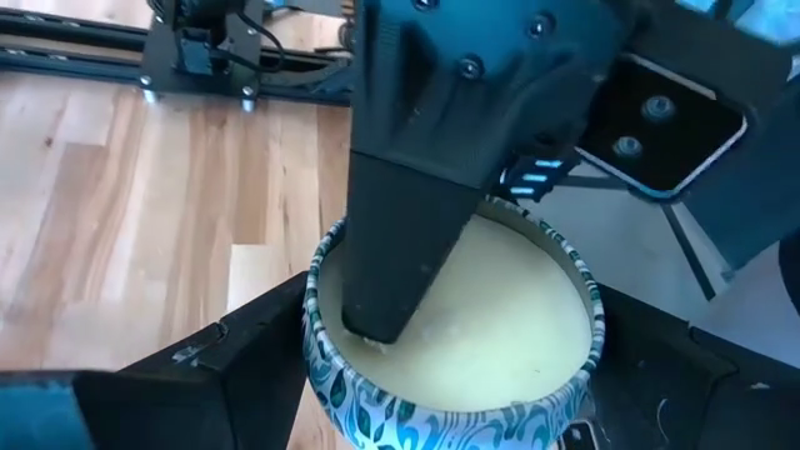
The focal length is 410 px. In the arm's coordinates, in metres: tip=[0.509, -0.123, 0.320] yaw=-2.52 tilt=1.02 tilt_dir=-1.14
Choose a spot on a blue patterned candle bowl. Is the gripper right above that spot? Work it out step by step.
Blue patterned candle bowl: at (381, 423)
Where the gripper would land: (440, 299)
Offset right in the picture ≈ -0.018 m
Offset up in the picture ≈ -0.035 m
Picture right, in the arm's axes = (cos(yaw), sin(yaw)) = (cos(-2.52), sin(-2.52)) = (-0.813, -0.582)
Picture up, in the arm's axes = (-sin(yaw), cos(yaw)) = (0.582, -0.813)
Move = offset right * picture right + offset up * picture up = -0.018 * (-0.813, -0.582) + (-0.035) * (0.582, -0.813) = (-0.006, 0.039) m
Goal = tip + move = (0.509, -0.123) + (-0.006, 0.039) = (0.503, -0.084) m
Distance to move = sqrt((-0.006)^2 + 0.039^2) = 0.039 m
Lined up (within 0.02 m)? 0.039 >= 0.02, so no
